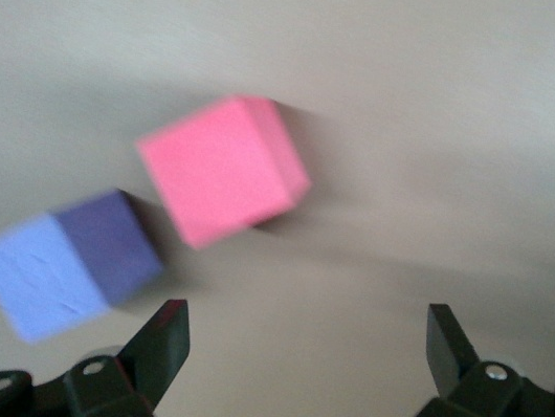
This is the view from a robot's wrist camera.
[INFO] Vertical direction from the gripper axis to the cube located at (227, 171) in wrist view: Up.
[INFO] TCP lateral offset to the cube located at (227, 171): Left: 4.3 cm.
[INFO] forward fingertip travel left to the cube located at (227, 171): 4.4 cm.
